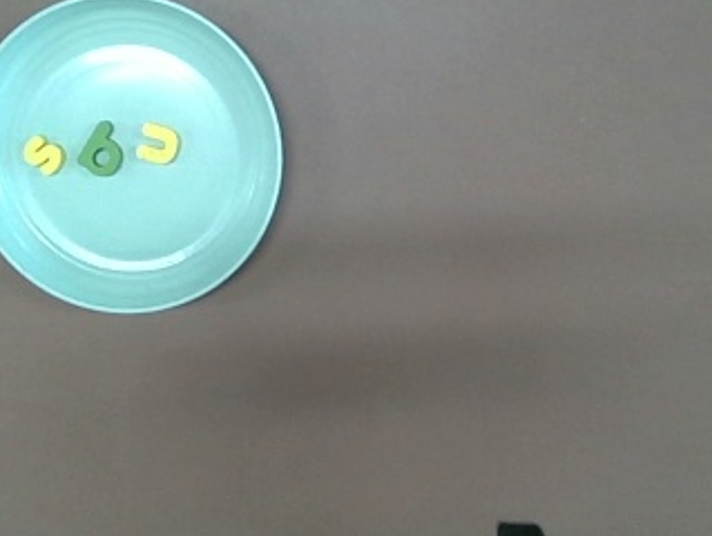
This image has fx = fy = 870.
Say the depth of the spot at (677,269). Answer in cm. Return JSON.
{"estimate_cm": 56.3}
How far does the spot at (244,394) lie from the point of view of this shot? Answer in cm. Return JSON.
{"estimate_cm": 57.5}
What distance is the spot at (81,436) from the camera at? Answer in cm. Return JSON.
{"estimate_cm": 58.1}
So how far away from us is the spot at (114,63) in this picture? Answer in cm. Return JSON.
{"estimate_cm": 53.1}
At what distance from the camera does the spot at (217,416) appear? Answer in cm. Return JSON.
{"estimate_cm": 57.8}
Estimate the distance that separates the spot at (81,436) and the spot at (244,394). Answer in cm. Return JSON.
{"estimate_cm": 11.6}
